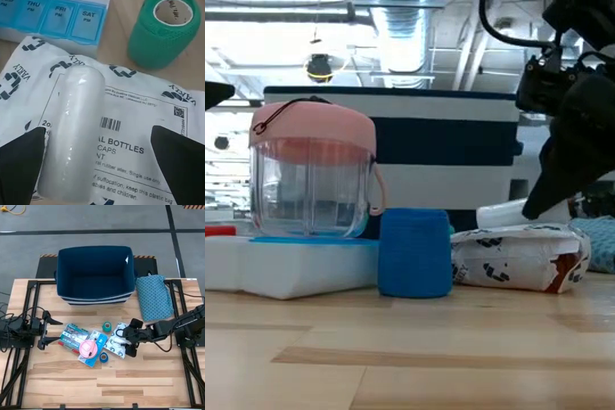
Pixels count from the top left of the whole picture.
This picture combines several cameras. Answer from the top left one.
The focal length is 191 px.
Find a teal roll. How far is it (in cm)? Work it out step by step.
Location: (165, 29)
Edge pixels: (136, 20), (191, 40)
Size in the image = √((191 − 136)² + (40 − 20)²) = 59 px
Real size ≈ 4.5 cm
Distance from the camera = focal length × real size / size in the image = 191 × 4.5 / 59 = 14.6 cm
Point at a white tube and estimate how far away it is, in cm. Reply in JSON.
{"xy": [70, 128], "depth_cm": 10.0}
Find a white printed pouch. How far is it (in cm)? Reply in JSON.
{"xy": [127, 140], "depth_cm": 11.9}
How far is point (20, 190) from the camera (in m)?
0.074
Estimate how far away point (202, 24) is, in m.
0.203
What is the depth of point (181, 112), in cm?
13.1
